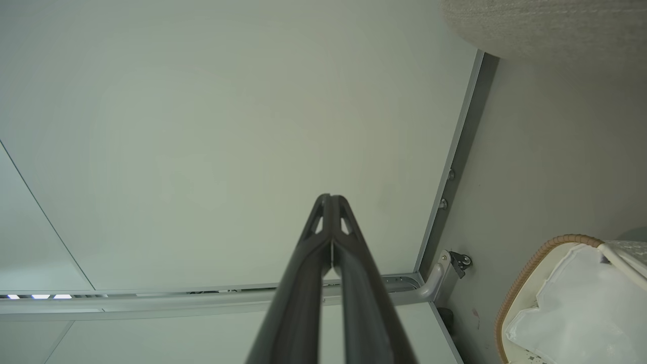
Question: distance from the surface at (x=134, y=249) to the surface at (x=309, y=167) (centimetres)?
Answer: Roughly 62.1 centimeters

Question: camera to the surface at (x=391, y=14) distance pls
Measure in centimetres.
Answer: Roughly 52.4 centimeters

Question: Estimate depth: the surface at (x=107, y=72). Measure in centimetres.
Answer: Roughly 52.5 centimeters

Question: Tell me whether the surface at (x=134, y=249) is closer to the camera than the surface at (x=465, y=70). (yes/no)
Answer: No

Question: Distance of the surface at (x=433, y=291) from the lens (centimetres)?
Answer: Roughly 78.4 centimeters

Question: Let me know the depth of the surface at (x=309, y=167). Measure in centimetres.
Answer: Roughly 69.1 centimeters

Question: Report the depth value at the surface at (x=301, y=196). Measure in centimetres.
Answer: Roughly 73.5 centimeters

Question: Report the point-to-point distance between the surface at (x=301, y=196) and the surface at (x=433, y=291). Measure in centimetres.
Answer: Roughly 52.2 centimeters

